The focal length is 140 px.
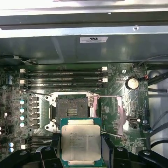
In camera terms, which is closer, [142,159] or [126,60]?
[142,159]

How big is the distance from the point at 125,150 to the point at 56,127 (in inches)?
6.53

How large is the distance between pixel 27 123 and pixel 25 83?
0.247ft

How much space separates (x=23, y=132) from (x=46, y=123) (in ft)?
0.155

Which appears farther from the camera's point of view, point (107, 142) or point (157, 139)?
point (157, 139)

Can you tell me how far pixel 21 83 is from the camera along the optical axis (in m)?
0.238

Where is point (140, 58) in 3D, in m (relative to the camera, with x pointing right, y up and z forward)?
(0.098, 0.044, 0.251)

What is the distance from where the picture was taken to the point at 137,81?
264 millimetres

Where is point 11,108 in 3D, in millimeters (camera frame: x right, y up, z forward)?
(-136, -47, 251)

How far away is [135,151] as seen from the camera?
262mm

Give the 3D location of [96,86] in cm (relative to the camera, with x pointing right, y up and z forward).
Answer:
(2.3, -0.5, 26.2)

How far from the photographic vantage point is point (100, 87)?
0.860 feet

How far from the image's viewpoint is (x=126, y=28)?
0.119 m

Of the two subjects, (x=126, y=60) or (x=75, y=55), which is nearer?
(x=75, y=55)

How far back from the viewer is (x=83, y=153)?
150 mm

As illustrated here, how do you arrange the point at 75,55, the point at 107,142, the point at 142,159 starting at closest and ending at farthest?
the point at 142,159 < the point at 107,142 < the point at 75,55

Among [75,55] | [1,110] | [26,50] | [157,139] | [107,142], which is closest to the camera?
[107,142]

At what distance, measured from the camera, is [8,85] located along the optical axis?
0.832 feet

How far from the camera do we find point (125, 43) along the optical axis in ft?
0.554

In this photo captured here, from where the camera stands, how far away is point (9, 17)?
0.113m

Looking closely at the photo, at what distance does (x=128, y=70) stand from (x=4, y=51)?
21.4 centimetres

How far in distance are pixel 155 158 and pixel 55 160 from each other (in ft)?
0.234

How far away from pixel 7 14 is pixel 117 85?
8.24 inches
